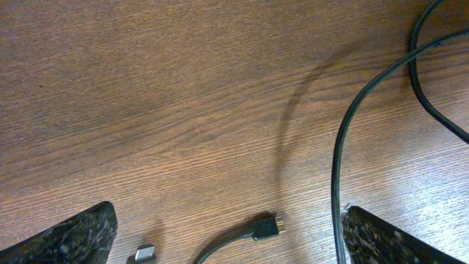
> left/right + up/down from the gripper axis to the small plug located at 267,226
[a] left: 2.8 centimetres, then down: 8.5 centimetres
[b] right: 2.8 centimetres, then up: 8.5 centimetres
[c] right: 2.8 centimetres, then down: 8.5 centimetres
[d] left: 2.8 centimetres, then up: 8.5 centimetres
c
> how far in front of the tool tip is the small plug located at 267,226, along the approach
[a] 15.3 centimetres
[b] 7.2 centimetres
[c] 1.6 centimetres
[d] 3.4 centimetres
b
